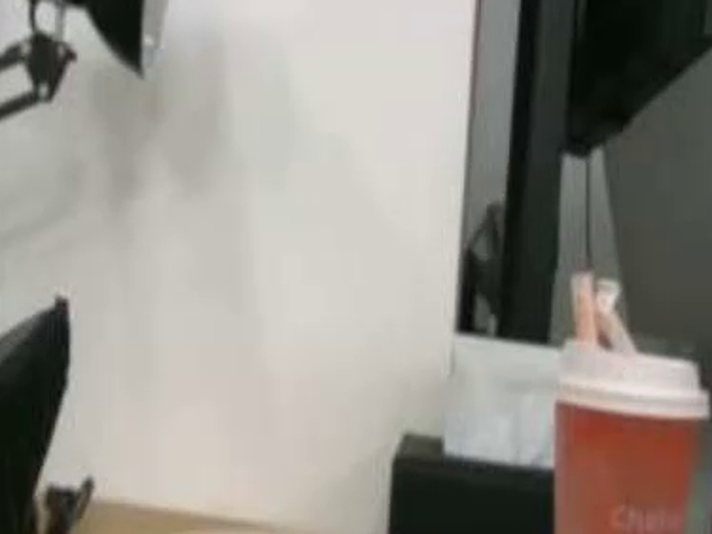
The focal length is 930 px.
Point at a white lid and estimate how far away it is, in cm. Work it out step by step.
Location: (637, 385)
Edges: (560, 370), (707, 396)
Apparent span = √((707 - 560)² + (396 - 370)²) = 149 px
Actual span ≈ 7.8 cm
Depth = focal length · actual span / apparent span = 930 · 7.8 / 149 = 48.7 cm
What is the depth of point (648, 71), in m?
0.97
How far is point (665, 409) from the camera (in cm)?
48.1
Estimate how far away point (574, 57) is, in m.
1.15
